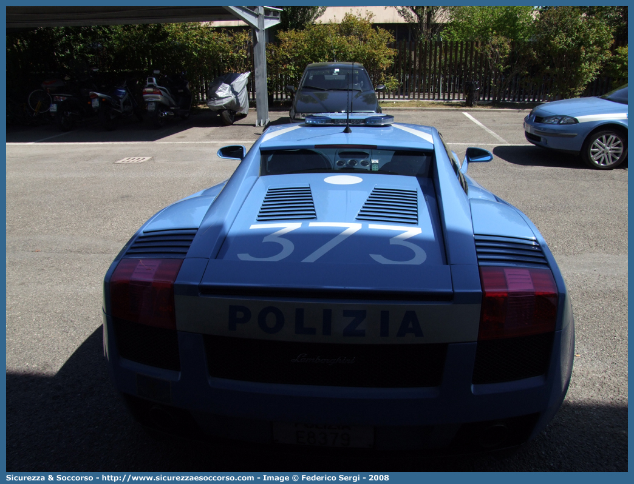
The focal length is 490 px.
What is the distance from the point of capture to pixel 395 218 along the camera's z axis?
2.23 meters

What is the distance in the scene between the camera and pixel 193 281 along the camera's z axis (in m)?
1.73

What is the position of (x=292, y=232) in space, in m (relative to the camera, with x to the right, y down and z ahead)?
(-0.10, -0.04, 2.05)

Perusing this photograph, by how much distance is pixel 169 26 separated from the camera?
1496 cm

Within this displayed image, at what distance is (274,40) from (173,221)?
2423 cm

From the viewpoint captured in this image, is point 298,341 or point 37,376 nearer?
point 298,341

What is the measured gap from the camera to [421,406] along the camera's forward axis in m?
1.68

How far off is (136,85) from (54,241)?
36.4 feet

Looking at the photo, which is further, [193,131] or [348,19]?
[348,19]

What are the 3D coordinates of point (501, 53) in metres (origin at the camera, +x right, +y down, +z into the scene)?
(6.22, -6.39, 16.48)

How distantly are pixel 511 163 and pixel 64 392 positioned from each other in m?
7.77

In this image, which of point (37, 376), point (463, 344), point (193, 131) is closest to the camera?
point (463, 344)

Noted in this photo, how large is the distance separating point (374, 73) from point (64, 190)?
11.7 meters

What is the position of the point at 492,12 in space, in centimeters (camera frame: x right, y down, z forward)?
(604, -793, 1684)

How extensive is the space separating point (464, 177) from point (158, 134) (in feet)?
33.8

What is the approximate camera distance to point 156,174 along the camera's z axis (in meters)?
7.85

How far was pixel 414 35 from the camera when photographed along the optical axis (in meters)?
26.5

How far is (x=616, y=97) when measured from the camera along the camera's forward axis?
28.1ft

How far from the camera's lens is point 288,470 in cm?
211

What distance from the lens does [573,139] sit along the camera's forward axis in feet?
26.2

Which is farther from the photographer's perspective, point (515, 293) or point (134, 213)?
point (134, 213)

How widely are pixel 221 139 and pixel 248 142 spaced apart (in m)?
0.86

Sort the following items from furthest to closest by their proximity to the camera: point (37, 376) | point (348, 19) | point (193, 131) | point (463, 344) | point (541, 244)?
point (348, 19) > point (193, 131) > point (37, 376) > point (541, 244) > point (463, 344)
